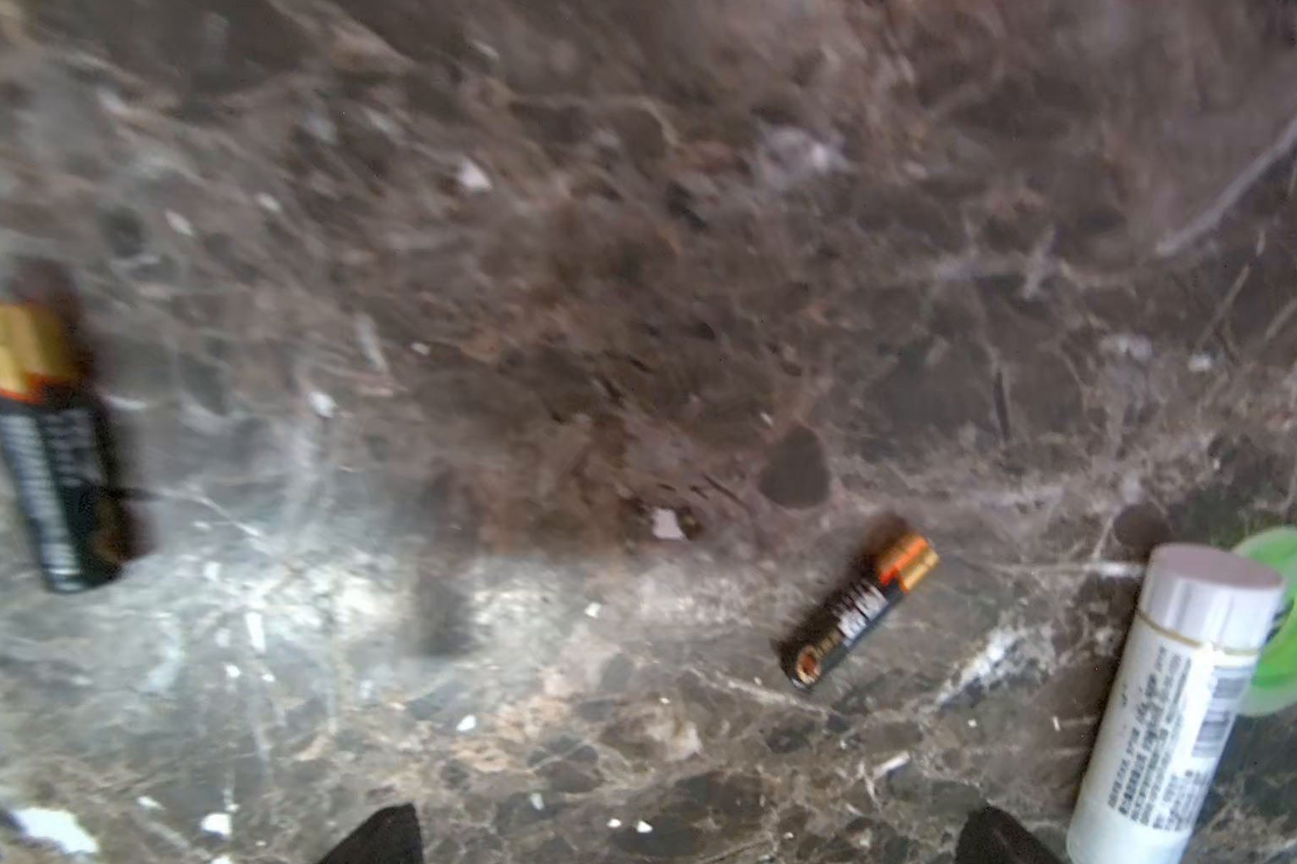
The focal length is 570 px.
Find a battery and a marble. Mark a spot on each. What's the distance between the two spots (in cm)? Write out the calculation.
Battery: pixel (854, 611), depth ≈ 12.9 cm
Marble: pixel (1041, 268), depth ≈ 12.0 cm
Difference in the image plane ≈ 7.8 cm
Depth difference = 12.9 - 12.0 = 0.9 cm
Straight-line distance = √(difference in the image plane² + depth difference²) = √(7.8² + 0.9²) = 7.9 cm
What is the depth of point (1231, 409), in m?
0.14
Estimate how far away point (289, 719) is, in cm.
11.9
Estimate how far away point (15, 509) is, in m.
0.10
